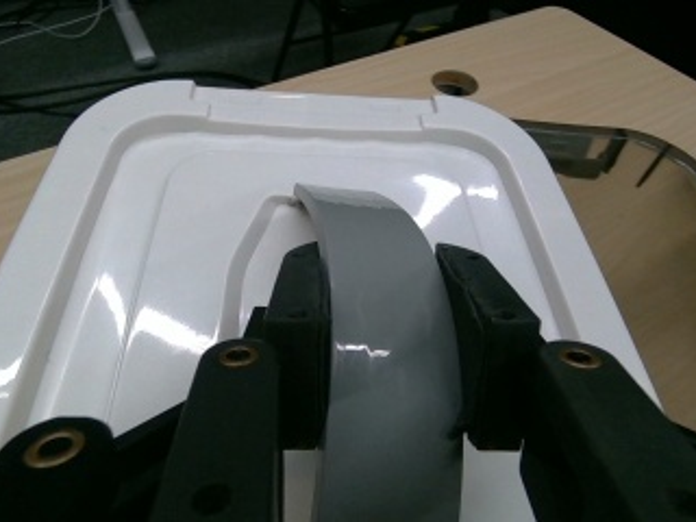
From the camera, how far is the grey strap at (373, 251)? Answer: Looks like 0.094 m.
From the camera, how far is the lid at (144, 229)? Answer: Looks like 0.157 m.
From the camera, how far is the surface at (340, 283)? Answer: Looks like 0.087 m.
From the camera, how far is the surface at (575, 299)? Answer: Looks like 0.140 m.
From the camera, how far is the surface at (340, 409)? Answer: Looks like 0.076 m.
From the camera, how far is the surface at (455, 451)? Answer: Looks like 0.079 m.
